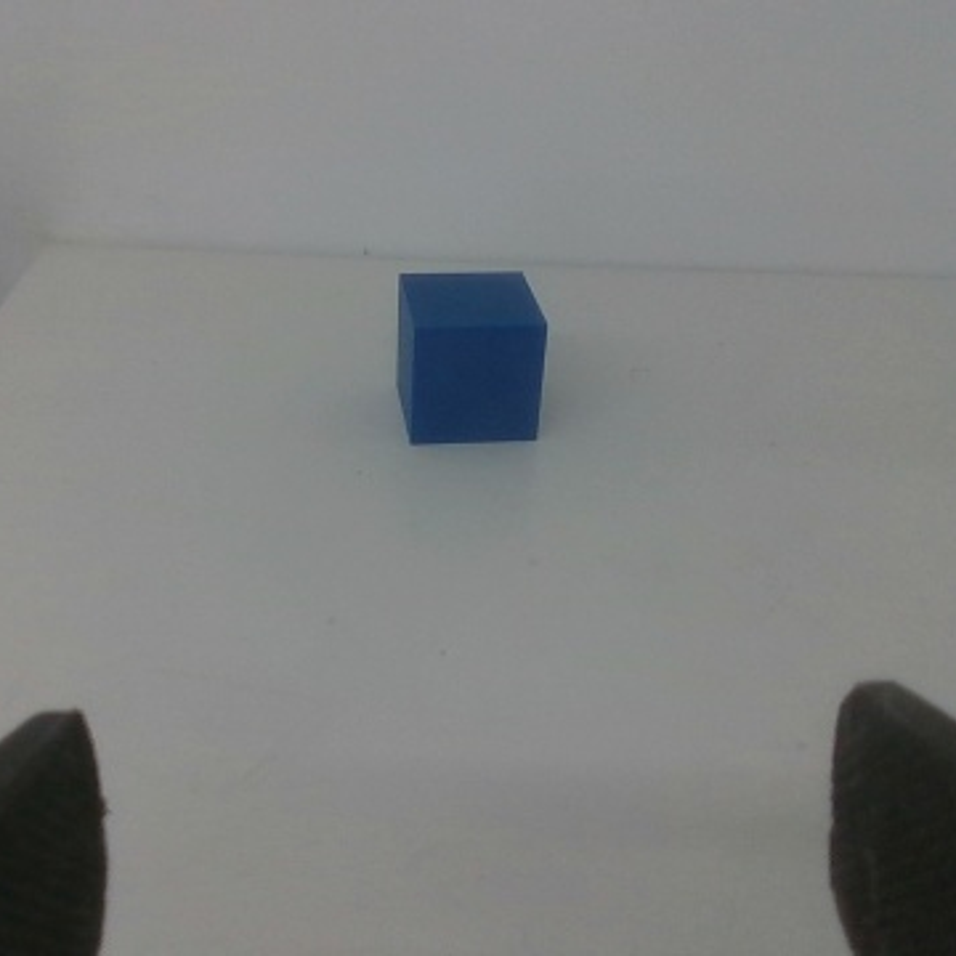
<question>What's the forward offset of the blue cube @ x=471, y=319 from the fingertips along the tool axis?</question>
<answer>336 millimeters from the fingertips.</answer>
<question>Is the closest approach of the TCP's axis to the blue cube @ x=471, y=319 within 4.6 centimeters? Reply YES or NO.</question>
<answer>YES</answer>
